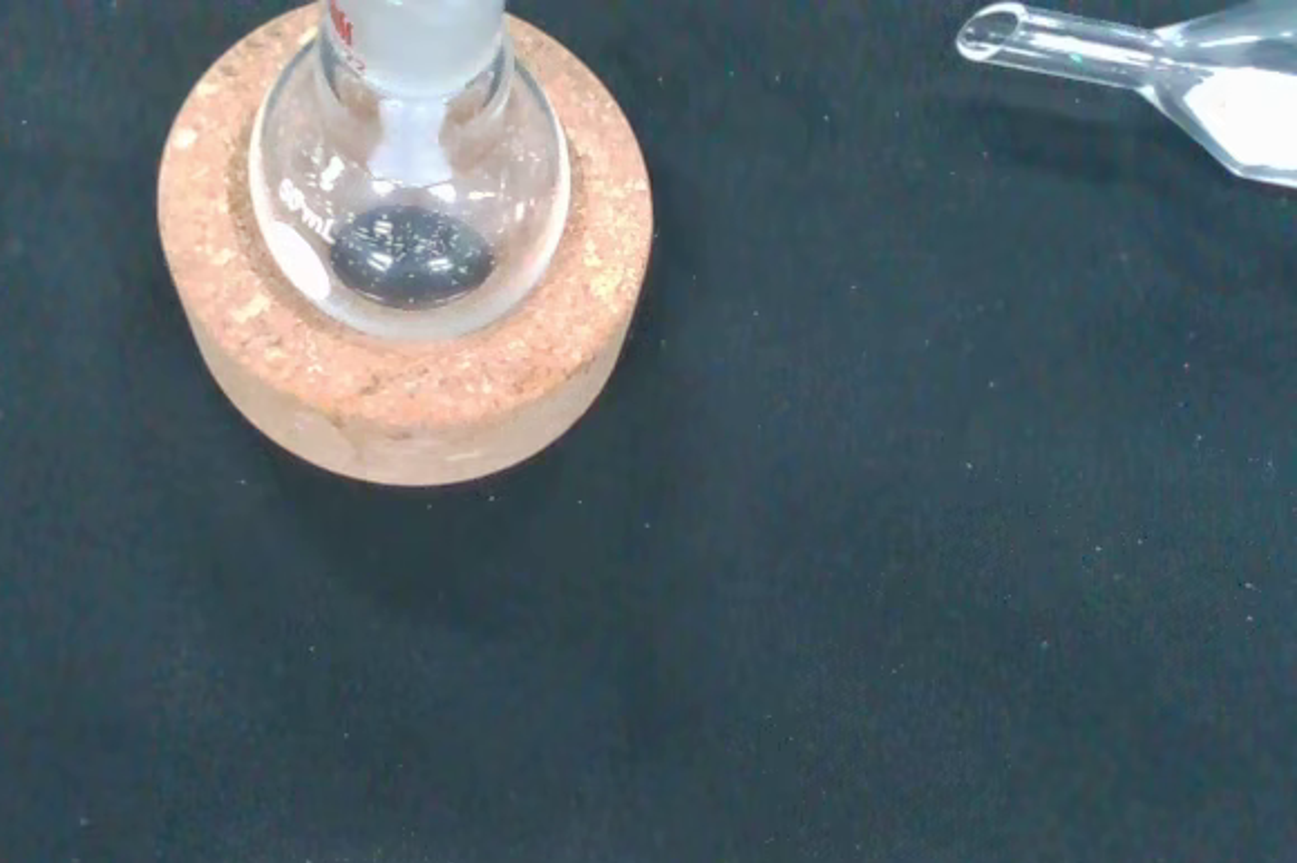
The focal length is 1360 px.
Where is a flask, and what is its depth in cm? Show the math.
Location: (410, 222)
Endpoints: (249, 169), (569, 169)
Size in the image = 569 − 249 = 320 px
Actual size ≈ 5.0 cm
Distance = focal length × actual size / size in the image = 1360 × 5.0 / 320 = 21.2 cm
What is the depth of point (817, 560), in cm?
23.7
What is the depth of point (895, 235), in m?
0.258
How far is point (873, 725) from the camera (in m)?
0.229
